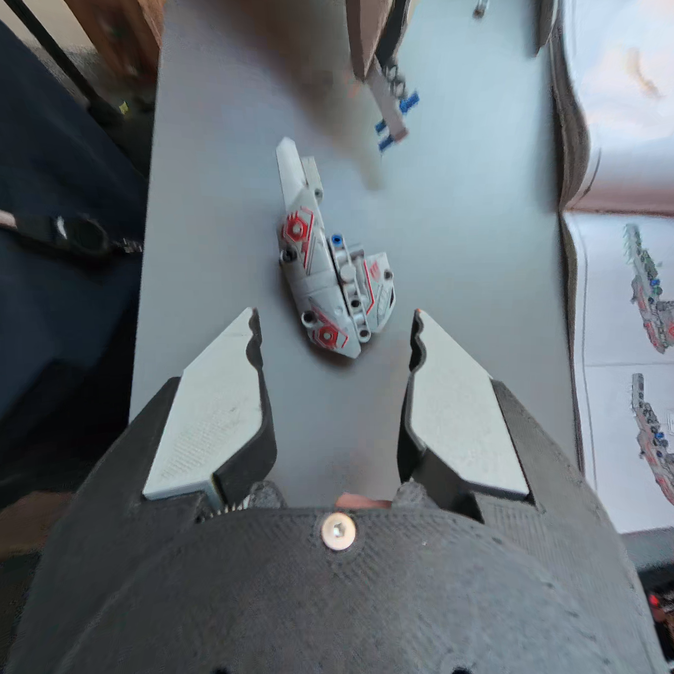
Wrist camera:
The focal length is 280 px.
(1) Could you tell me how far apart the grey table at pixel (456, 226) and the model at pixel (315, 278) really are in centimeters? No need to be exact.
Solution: Looks like 10 centimeters.
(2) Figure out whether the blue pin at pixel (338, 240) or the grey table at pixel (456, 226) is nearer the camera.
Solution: The blue pin, by the look of it.
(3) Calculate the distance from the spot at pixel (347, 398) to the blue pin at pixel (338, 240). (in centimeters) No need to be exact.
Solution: Around 8 centimeters.
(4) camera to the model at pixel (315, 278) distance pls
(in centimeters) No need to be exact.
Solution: The camera is 14 centimeters from the model at pixel (315, 278).
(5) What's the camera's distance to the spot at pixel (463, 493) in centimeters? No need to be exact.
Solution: 6 centimeters.
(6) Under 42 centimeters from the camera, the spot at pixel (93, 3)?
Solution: no
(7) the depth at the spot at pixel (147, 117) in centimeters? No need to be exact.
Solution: Estimated at 35 centimeters.
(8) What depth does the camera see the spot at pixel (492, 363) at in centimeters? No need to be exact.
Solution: Looks like 17 centimeters.
